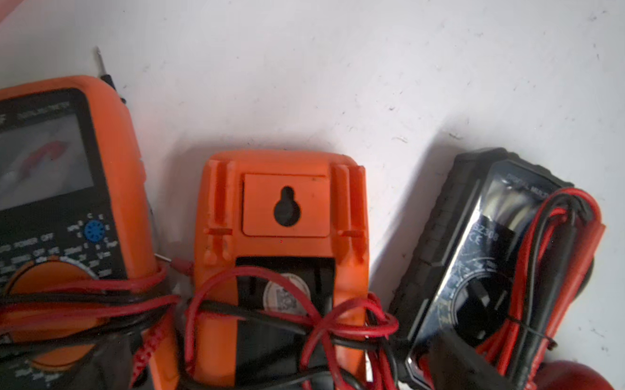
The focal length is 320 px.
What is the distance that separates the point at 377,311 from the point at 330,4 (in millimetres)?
154

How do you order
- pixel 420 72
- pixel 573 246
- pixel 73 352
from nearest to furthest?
pixel 73 352 → pixel 573 246 → pixel 420 72

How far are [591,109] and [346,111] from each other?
144mm

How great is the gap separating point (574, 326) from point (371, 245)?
12.6 cm

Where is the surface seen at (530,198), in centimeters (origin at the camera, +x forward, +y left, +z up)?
(16.9, -10.6, 0.0)

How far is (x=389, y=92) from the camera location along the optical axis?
0.606ft

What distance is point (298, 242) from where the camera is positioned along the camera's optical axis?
0.140 meters

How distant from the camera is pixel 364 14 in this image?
180 millimetres

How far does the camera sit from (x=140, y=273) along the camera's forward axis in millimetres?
136

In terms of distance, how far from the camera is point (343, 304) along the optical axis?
0.135 metres

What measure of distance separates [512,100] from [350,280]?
0.464ft

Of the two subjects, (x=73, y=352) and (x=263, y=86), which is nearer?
(x=73, y=352)

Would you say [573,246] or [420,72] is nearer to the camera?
[573,246]

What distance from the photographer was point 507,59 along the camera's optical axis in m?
0.192

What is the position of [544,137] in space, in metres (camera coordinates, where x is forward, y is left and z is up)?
(0.198, -0.133, 0.032)

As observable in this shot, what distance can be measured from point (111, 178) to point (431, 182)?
165mm

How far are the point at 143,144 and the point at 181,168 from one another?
25 mm

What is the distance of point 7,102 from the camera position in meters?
0.120

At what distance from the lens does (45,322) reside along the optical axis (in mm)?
122

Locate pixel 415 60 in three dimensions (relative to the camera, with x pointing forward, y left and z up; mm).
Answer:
(185, -59, 74)

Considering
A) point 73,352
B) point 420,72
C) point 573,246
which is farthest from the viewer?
point 420,72

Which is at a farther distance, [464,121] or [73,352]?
[464,121]

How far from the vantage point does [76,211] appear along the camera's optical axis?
127mm
